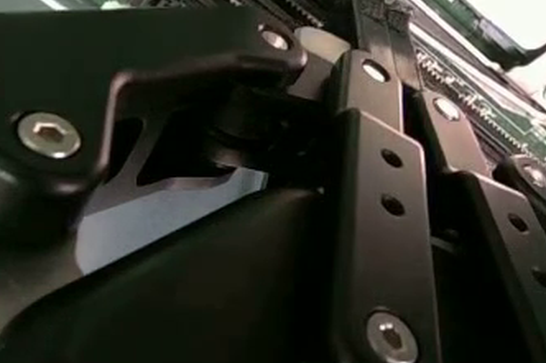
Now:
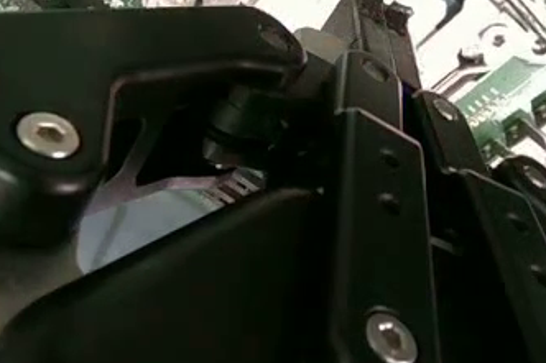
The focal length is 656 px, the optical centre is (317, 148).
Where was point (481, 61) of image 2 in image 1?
out of view
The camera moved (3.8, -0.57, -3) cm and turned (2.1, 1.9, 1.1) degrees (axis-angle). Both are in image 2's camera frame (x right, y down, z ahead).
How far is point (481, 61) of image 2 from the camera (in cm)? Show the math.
Same point in image 1: out of view, so can't triangulate
Estimated depth ≈ 17.6 cm
